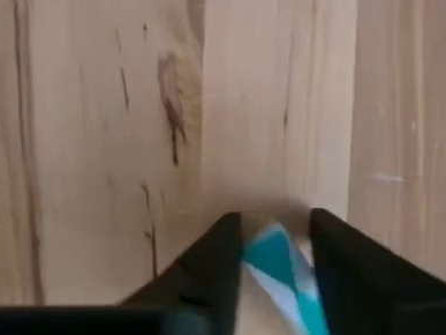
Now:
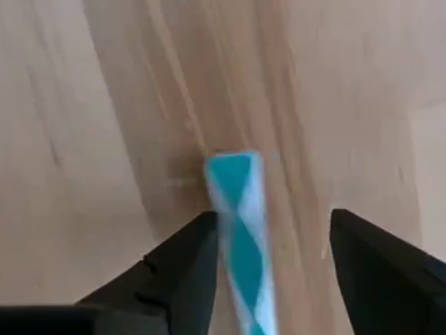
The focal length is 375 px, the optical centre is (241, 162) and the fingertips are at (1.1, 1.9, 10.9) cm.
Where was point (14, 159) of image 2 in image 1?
[250, 108]
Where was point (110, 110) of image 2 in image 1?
[350, 85]
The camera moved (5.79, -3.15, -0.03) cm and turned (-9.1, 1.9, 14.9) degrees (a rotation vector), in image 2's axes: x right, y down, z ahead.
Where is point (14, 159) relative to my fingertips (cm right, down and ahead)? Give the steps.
Same point in image 1: (250, 108)
Lens distortion: small
With the camera's turn undone = (250, 108) rotated by (9.1, -1.9, -14.9) degrees = (215, 47)
Disparity in x = 215 - 14 = 201 px
Pixels from centre = 215 - 241 = -26 px
Depth = (focal length · move right - pixels from centre · move ahead) / disparity = (375 · 5.79 - (-26) · (-0.03)) / 201 = (2171.25 - 0.78) / 201 = 2170.47 / 201 = 10.8 cm
Right of the camera = (x - centre x) · depth / focal length = (14 - 241) · 10.8 / 375 = -6.5 cm
Down from the camera = (y - centre y) · depth / focal length = (159 - 162) · 10.8 / 375 = -0.1 cm
Offset = (right, down, depth) - fingertips = (-6.5, -0.1, 10.8) - (1.1, 1.9, 10.9) = (-7.6, -2.0, -0.1) cm
Would closing now pinch that exact spot? no
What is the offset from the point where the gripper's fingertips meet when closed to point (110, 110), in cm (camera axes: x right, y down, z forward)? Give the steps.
Same point in image 1: (350, 85)
Lens distortion: small
With the camera's turn undone = (350, 85) rotated by (9.1, -1.9, -14.9) degrees = (310, -4)
Disparity in x = 310 - 110 = 200 px
Pixels from centre = 310 - 241 = 69 px
Depth = (focal length · move right - pixels from centre · move ahead) / disparity = (375 · 5.79 - 69 · (-0.03)) / 200 = (2171.25 - (-2.07)) / 200 = 2173.32 / 200 = 10.9 cm
Right of the camera = (x - centre x) · depth / focal length = (110 - 241) · 10.9 / 375 = -3.8 cm
Down from the camera = (y - centre y) · depth / focal length = (110 - 162) · 10.9 / 375 = -1.5 cm
Offset = (right, down, depth) - fingertips = (-3.8, -1.5, 10.9) - (1.1, 1.9, 10.9) = (-4.9, -3.4, 0.0) cm
Would closing now pinch that exact spot? no
